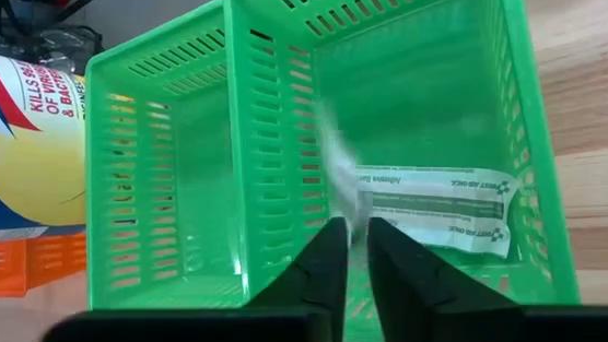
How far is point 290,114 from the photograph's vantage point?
0.592ft

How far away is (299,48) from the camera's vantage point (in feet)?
0.63

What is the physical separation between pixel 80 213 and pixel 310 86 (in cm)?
16.1

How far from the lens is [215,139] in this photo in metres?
0.24

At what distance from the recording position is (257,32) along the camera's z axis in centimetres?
16.9

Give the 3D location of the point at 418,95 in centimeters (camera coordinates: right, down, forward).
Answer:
(5.5, -3.6, 16.5)

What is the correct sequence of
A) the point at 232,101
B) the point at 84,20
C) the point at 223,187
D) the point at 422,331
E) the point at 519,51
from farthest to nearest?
the point at 84,20
the point at 223,187
the point at 232,101
the point at 519,51
the point at 422,331

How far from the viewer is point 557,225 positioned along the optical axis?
0.09 meters

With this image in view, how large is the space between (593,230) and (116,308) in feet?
0.77

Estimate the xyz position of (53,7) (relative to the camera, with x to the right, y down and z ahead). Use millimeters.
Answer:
(-1402, -920, 2050)

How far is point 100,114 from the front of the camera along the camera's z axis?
0.711 feet

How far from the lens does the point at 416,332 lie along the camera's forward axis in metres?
0.06

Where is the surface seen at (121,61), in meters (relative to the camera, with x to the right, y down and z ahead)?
(-0.106, -0.064, 0.211)

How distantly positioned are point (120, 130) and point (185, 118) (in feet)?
0.14

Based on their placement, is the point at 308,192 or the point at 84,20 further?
the point at 84,20

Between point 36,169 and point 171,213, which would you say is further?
point 171,213

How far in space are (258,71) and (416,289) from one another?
0.430 ft

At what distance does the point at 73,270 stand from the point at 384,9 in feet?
1.03

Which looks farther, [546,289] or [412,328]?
[546,289]

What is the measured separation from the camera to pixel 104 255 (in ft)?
0.69

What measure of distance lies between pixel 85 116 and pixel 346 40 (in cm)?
15.6

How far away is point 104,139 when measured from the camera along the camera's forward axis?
0.713 feet

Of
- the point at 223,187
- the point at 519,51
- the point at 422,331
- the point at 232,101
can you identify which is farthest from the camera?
the point at 223,187
